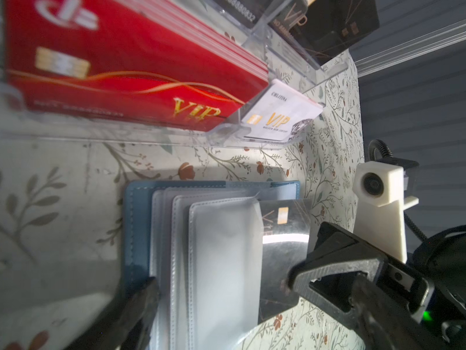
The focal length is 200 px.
Operator: How far apart sideways are the gripper tips and the floral table cover at column 49, row 187, and in what direction? Use millimeters. Format: JSON Positive means right.
Robot: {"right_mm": -78}
Operator: How far apart sideways are the gripper tips and the card holder at column 226, row 227, and in what direction? Use millimeters. Format: JSON Count right as positive.
Robot: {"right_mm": -15}
Operator: Along the approach axis only, how far from the fingertips to the card holder at column 226, row 227? Use millimeters. Format: JSON
Robot: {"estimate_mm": 29}
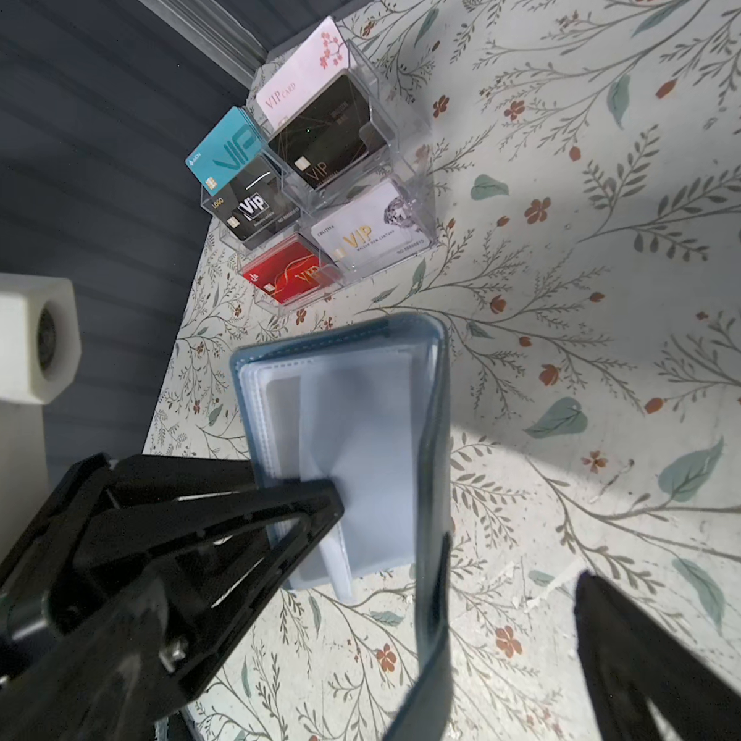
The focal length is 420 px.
Operator: How far apart sideways are the gripper tips and the black credit card at column 329, row 137, and in what direction? Use millimeters. Format: JSON Count right as positive.
Robot: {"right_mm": -28}
Operator: Along the approach axis only, how far from the fingertips to the black credit card at column 329, row 137? Use millimeters. Format: JSON
Robot: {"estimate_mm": 285}
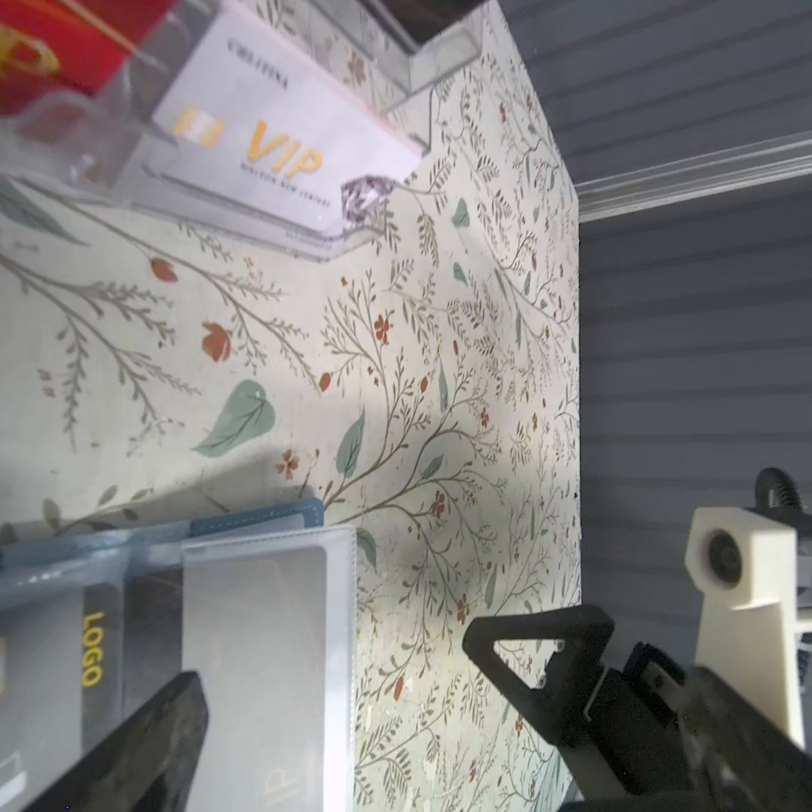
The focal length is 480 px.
Operator: How far apart sideways are the gripper tips and the floral table cover at column 35, row 364, and in what direction? Use millimeters. Format: JSON Count right as positive.
Robot: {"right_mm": -94}
Operator: Along the approach axis only, how far from the fingertips to the floral table cover at column 35, row 364? Use millimeters. Format: JSON
Robot: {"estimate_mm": 46}
